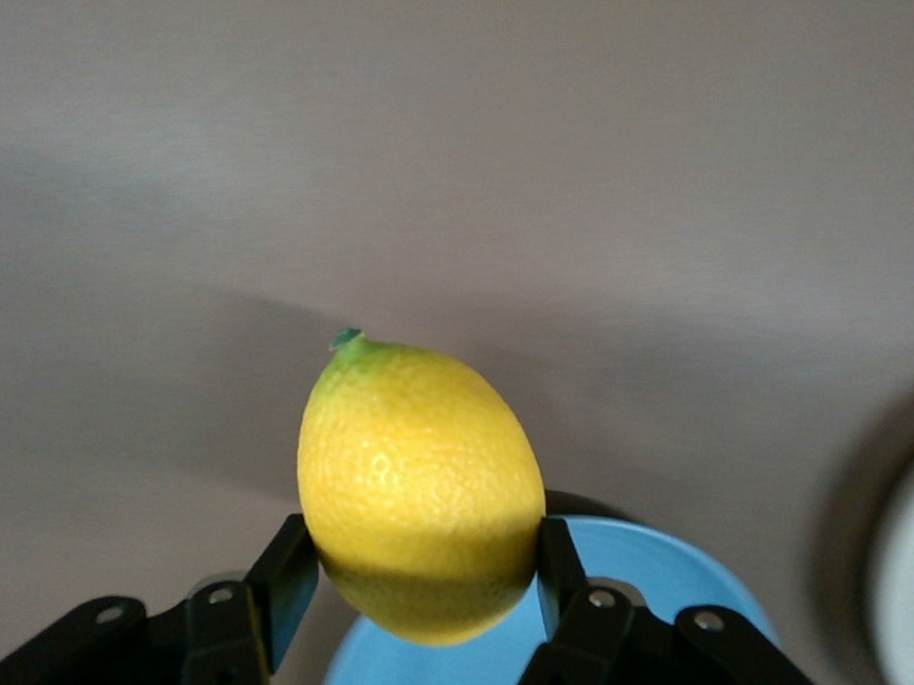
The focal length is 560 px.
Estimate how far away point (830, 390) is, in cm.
24.6
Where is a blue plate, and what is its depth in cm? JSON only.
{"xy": [674, 574], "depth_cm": 24.2}
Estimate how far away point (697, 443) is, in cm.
24.5
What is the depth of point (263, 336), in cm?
22.3
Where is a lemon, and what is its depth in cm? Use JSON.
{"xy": [423, 495], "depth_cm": 11.8}
